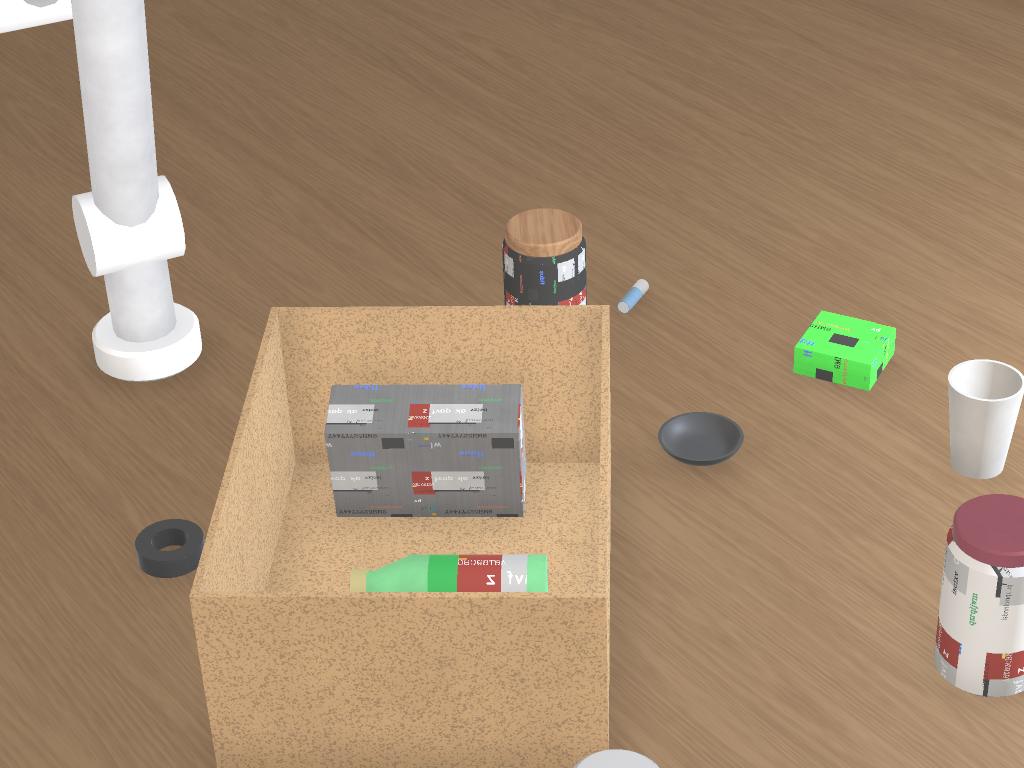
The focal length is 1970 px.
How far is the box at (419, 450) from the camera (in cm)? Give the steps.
Physical span: about 17.1 cm
Edge pixels: (327, 450), (524, 450)
Apparent span = 524 - 327 = 197 px
Depth = focal length * physical span / apparent span = 1970 * 17.1 / 197 = 171.0 cm
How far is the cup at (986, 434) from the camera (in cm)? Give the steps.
Physical span: about 10.7 cm
Edge pixels: (986, 360), (986, 478)
Apparent span = 478 - 360 = 118 px
Depth = focal length * physical span / apparent span = 1970 * 10.7 / 118 = 178.6 cm
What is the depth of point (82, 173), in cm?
235.2
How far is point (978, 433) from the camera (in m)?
1.748
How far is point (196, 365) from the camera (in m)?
1.988
